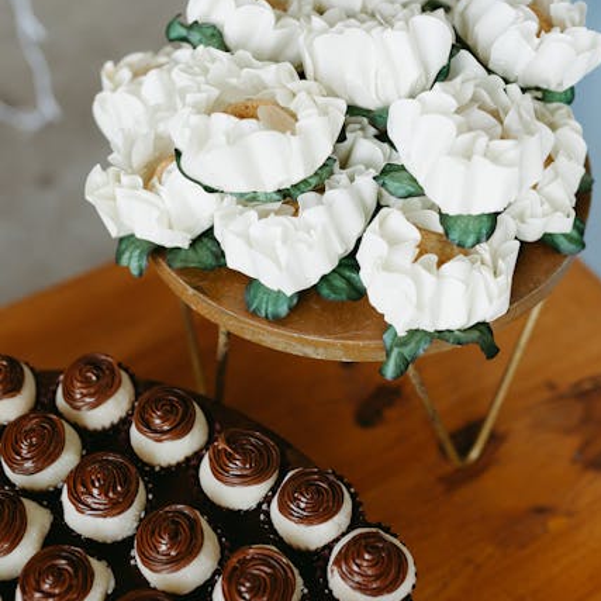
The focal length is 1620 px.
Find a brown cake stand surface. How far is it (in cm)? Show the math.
Pixel: (356, 327)
Edge pixels: (187, 323), (534, 327)
Size in the image = √((534 − 187)² + (327 − 323)²) = 347 px
Actual size ≈ 12.8 cm
Distance from the camera = focal length × actual size ÷ size in the image = 1620 × 12.8 ÷ 347 = 59.8 cm
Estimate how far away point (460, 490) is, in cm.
69.9
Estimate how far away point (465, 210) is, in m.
0.569
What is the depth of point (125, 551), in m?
0.612
